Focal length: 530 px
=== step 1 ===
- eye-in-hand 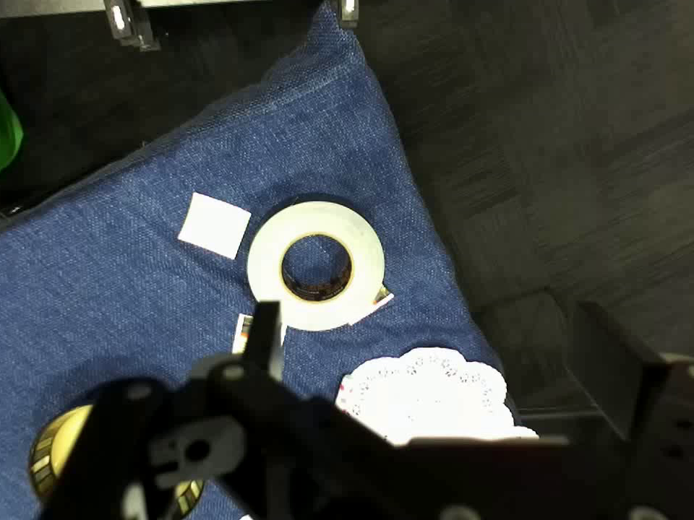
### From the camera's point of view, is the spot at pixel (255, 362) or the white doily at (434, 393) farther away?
The white doily at (434, 393).

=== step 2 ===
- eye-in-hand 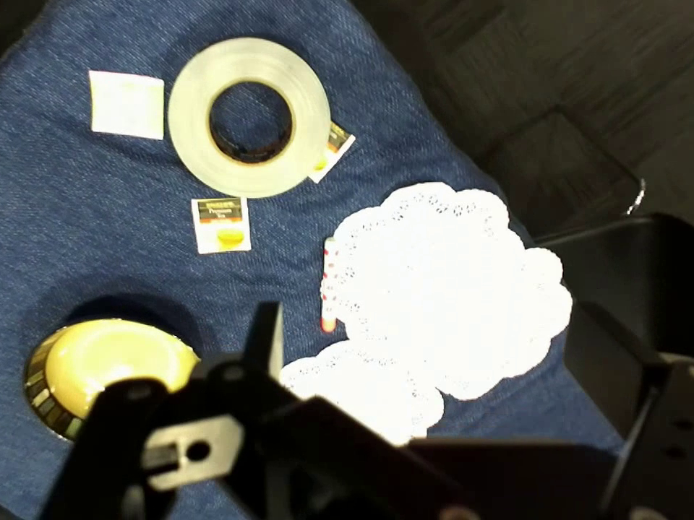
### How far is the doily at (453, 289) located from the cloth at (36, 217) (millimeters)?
About 482 mm.

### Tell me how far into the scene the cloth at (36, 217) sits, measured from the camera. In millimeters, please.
About 526 mm.

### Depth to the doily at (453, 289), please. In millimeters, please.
About 678 mm.

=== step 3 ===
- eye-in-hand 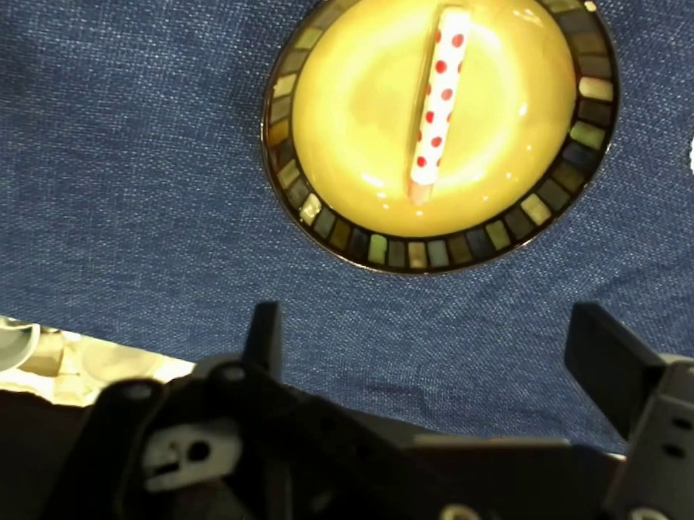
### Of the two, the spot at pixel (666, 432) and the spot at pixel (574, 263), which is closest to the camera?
The spot at pixel (666, 432).

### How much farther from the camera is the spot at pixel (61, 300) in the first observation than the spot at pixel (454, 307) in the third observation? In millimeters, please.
110 mm.

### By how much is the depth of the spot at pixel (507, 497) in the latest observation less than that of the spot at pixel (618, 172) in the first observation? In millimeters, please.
1375 mm.

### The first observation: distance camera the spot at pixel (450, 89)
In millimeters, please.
About 1323 mm.

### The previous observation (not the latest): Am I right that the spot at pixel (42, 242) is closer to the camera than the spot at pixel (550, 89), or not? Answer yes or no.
Yes.

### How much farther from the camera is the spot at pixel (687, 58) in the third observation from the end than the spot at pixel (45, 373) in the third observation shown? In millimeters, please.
733 mm.

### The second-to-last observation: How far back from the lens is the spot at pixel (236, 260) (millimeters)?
About 595 mm.

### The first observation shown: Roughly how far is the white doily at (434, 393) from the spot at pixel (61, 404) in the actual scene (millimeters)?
About 464 mm.

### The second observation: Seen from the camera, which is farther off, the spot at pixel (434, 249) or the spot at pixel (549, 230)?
The spot at pixel (549, 230).

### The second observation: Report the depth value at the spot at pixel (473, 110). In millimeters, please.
About 1361 mm.

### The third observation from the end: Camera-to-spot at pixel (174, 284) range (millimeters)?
About 592 mm.

